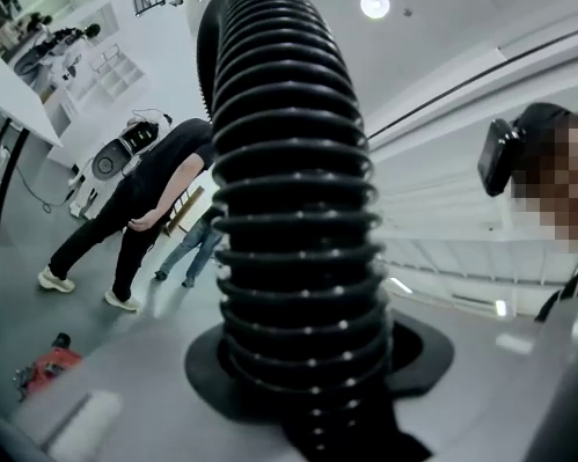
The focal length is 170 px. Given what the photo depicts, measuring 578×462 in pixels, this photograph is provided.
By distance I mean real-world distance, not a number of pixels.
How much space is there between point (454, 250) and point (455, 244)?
84 mm

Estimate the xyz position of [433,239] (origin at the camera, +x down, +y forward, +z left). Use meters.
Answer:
(0.065, 0.729, -0.740)

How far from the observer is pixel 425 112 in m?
1.013

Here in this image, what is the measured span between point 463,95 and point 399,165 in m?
0.954

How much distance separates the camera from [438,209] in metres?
1.790

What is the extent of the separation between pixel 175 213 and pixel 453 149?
4.847 metres

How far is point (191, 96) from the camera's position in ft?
7.539

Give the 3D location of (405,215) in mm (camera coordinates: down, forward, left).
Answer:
(-199, 2400, -1847)

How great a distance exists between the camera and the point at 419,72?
6.315ft

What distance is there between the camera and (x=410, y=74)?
6.880 ft

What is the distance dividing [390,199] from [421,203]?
1.533 feet

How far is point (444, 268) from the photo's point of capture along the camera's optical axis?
1.019 metres

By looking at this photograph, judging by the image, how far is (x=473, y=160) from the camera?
978 mm

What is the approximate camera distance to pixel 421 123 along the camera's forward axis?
1.104 m

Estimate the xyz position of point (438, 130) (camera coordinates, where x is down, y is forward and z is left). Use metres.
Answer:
(-0.797, 0.960, -1.201)

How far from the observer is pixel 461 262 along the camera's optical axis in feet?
2.615
